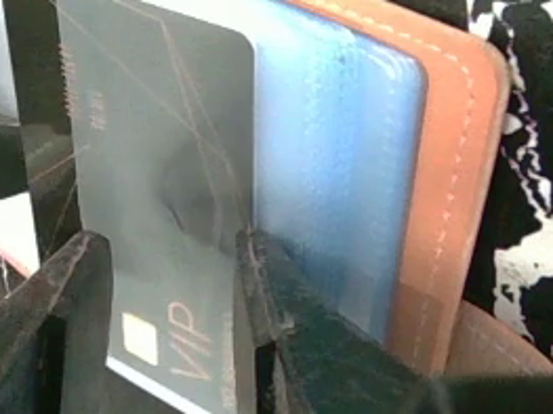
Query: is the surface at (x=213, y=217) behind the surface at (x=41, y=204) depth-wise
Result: no
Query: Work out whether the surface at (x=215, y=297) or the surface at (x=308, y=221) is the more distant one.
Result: the surface at (x=215, y=297)
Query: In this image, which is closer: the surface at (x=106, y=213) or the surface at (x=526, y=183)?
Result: the surface at (x=526, y=183)
